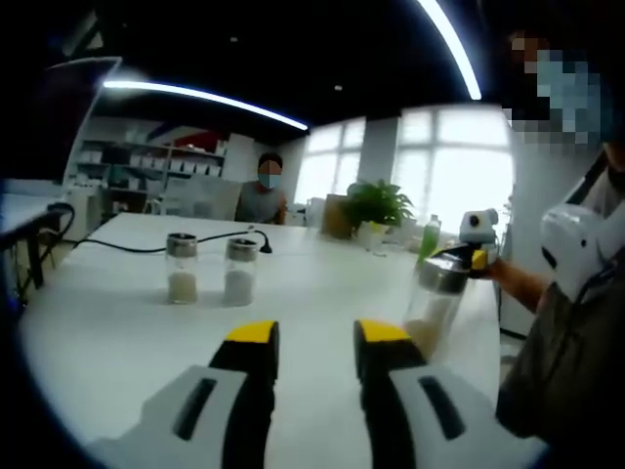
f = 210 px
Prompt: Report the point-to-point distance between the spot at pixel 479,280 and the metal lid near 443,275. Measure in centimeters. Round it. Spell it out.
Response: seventy-seven centimetres

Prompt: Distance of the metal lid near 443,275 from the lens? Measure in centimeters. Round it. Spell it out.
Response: seventeen centimetres

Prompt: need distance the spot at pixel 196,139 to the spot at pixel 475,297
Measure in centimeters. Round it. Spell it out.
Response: five hundred forty-nine centimetres

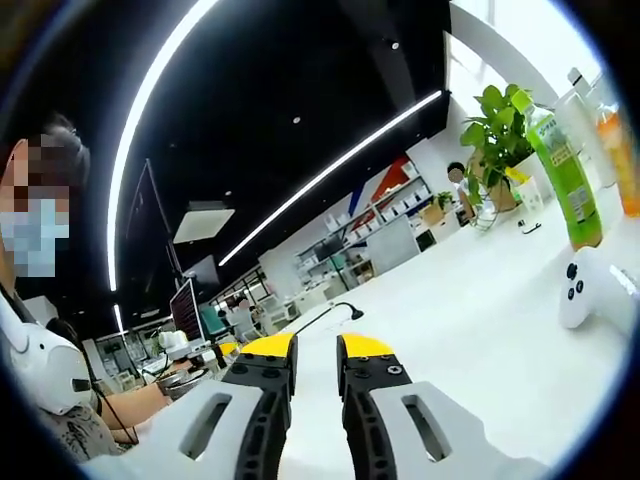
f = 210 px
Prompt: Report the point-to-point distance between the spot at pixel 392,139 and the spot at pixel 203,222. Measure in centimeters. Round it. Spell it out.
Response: four hundred nineteen centimetres

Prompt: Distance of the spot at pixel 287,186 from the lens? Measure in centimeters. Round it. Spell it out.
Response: four hundred six centimetres

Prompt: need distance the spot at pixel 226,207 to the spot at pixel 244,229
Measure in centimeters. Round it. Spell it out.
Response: one hundred fifty centimetres

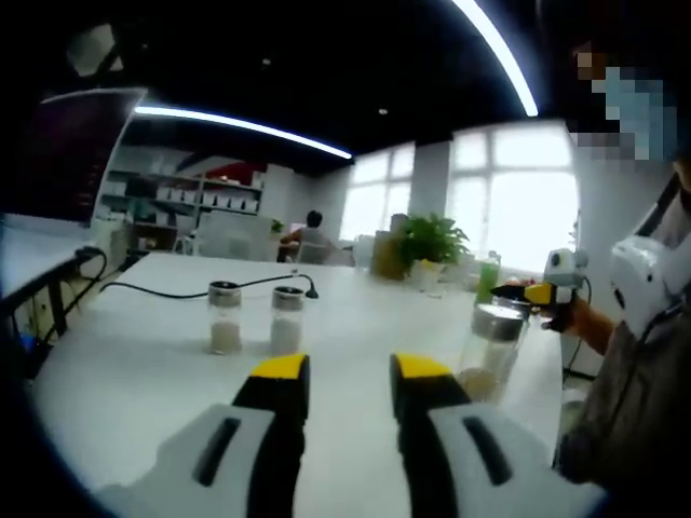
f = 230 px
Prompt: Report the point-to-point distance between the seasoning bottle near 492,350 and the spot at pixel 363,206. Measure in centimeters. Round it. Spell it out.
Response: four hundred seven centimetres

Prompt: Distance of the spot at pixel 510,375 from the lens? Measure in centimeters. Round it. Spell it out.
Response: twenty-seven centimetres

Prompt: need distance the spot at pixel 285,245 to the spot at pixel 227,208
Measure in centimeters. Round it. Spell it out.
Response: two hundred thirty-four centimetres

